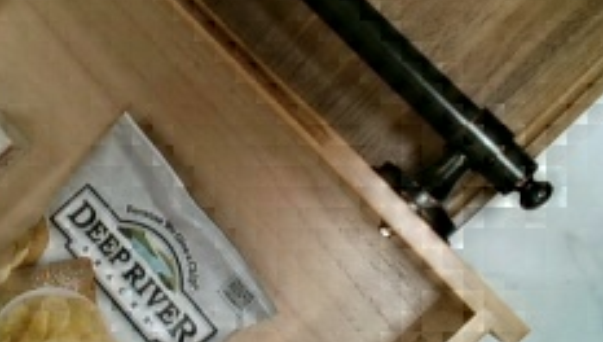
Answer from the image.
| 3D distance between point x=322, y=208 and the drawer at x=63, y=50 | 170 millimetres |
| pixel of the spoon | Spoon not found |
